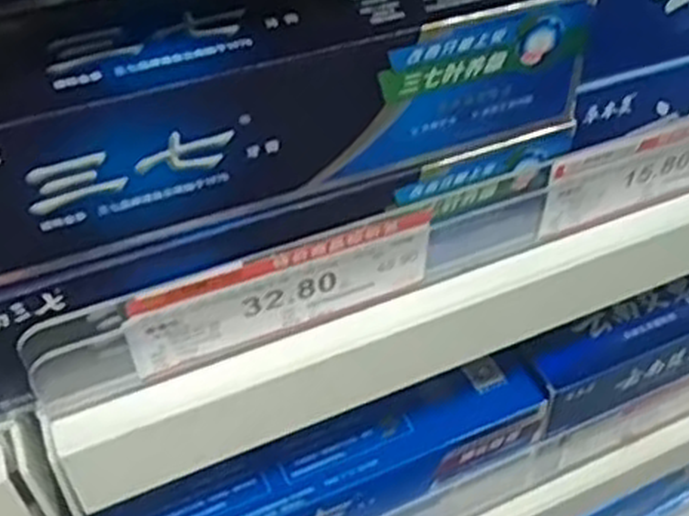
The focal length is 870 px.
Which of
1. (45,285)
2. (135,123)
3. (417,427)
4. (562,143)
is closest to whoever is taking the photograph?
(135,123)

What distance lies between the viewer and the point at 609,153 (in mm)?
303

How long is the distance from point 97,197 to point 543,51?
13.8cm

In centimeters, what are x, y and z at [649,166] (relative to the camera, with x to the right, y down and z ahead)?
(11.7, -3.5, 32.2)

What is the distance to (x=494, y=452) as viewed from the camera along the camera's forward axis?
45.9 cm

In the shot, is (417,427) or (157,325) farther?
(417,427)

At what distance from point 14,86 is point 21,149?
0.017m

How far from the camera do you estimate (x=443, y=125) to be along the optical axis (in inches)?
10.62

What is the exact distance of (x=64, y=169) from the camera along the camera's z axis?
229 millimetres

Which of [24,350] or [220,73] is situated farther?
[24,350]

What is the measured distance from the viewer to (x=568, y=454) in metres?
0.496

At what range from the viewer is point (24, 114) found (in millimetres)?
217

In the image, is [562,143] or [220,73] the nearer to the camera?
[220,73]

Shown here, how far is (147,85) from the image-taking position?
0.224 m

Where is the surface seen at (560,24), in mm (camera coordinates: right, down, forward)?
(66, -71, 256)

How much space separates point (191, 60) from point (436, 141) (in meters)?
0.083

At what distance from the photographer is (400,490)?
452mm

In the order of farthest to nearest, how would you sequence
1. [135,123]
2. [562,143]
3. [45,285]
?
[562,143]
[45,285]
[135,123]

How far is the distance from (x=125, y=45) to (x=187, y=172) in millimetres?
37

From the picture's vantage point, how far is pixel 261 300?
284 mm

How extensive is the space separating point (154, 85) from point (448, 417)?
276mm

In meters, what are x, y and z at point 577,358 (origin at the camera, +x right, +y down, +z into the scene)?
(0.125, 0.053, 0.458)

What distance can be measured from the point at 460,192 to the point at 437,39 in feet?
0.207
